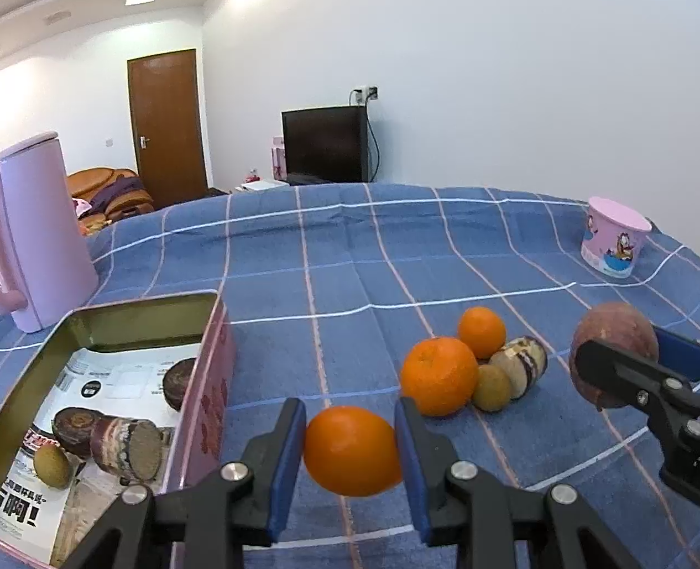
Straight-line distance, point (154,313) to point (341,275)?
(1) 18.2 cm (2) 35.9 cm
1
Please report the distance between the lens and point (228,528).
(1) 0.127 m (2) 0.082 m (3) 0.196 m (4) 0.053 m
4
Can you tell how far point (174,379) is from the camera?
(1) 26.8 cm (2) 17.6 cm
2
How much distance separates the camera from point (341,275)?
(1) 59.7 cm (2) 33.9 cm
2
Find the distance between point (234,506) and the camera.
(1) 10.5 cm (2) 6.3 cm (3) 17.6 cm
2
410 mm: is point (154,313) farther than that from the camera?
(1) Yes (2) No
2
